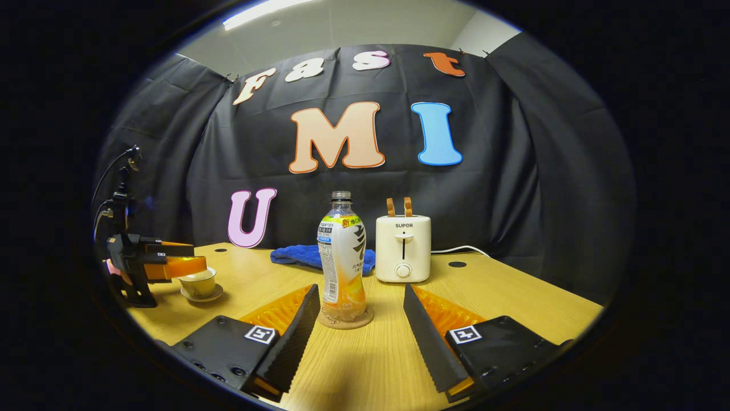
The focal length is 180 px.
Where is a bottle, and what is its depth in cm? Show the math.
Location: (341, 256)
Edge pixels: (321, 260), (364, 259)
Size in pixels = sqrt((364 - 321)**2 + (260 - 259)**2) = 43 px
Actual size ~ 5.5 cm
Distance = focal length * actual size / size in pixels = 180 * 5.5 / 43 = 23.0 cm
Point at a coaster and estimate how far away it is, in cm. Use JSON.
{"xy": [345, 318], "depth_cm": 22.4}
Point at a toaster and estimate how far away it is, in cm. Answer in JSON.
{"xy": [402, 247], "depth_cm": 38.1}
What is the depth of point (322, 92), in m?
0.700
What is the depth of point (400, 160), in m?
0.641
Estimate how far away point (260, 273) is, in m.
0.422
